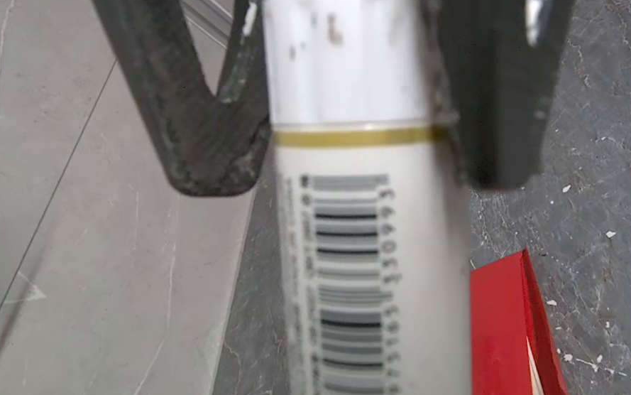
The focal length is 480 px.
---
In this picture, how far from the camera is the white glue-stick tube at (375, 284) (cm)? 5.3
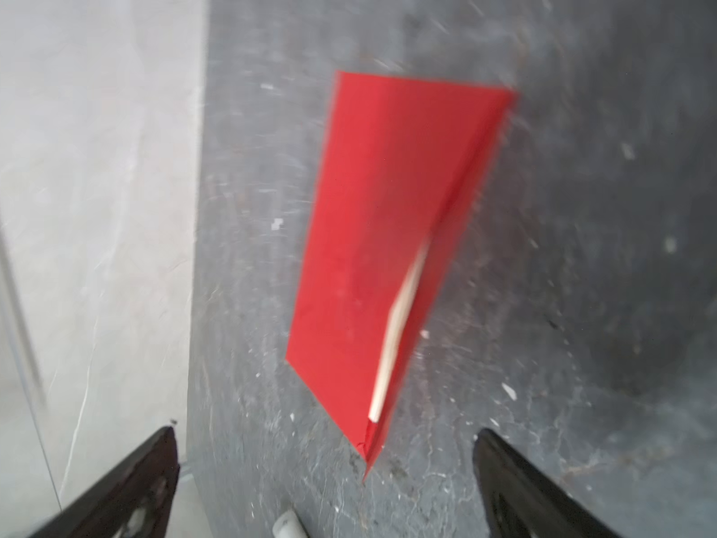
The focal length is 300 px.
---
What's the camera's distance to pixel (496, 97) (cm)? 13.3
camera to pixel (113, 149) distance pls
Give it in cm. 34.2
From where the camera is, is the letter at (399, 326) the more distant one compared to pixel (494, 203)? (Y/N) Y
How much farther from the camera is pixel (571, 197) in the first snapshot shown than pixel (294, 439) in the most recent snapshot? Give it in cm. 5.8
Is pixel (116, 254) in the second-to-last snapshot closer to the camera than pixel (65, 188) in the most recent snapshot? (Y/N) N
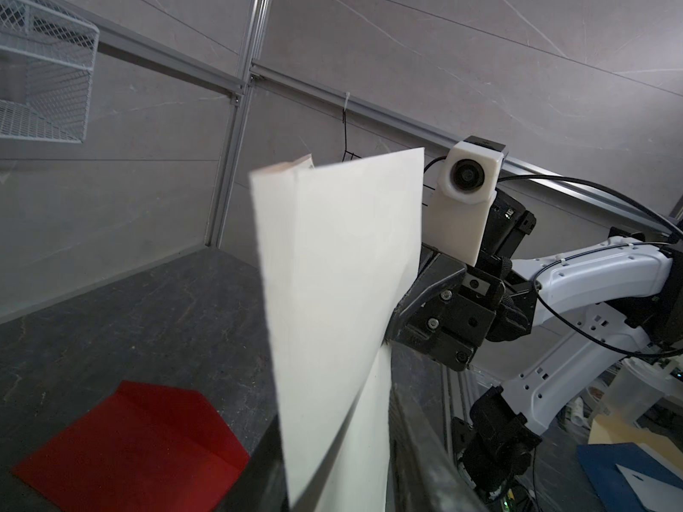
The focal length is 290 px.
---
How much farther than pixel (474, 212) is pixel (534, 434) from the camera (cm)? 21.6
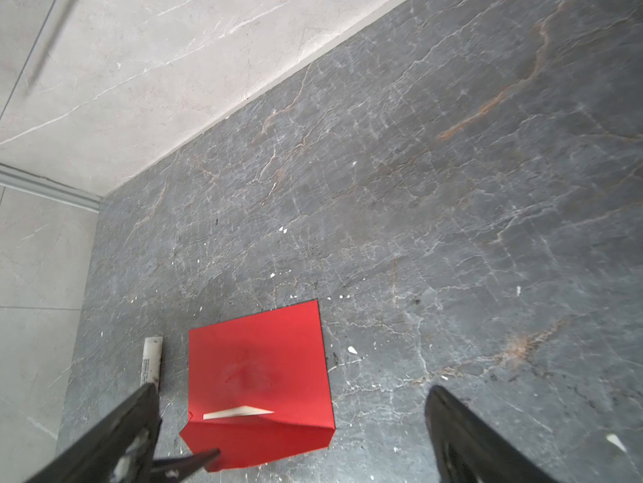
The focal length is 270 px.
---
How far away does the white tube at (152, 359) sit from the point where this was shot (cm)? 38.2
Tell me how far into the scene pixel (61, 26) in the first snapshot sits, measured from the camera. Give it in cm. 64.3
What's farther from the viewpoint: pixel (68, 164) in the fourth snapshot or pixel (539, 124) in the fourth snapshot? pixel (68, 164) in the fourth snapshot
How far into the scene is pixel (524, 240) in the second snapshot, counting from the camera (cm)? 13.3
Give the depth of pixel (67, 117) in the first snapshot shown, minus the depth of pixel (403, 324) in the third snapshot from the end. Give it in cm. 43.7
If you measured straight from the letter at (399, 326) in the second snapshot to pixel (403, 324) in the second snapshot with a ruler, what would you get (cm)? 0.4
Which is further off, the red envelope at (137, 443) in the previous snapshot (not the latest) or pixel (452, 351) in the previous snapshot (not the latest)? red envelope at (137, 443) in the previous snapshot (not the latest)
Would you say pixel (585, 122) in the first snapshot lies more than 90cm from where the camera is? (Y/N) N
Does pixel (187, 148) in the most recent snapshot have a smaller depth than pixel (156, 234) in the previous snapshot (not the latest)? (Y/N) Y
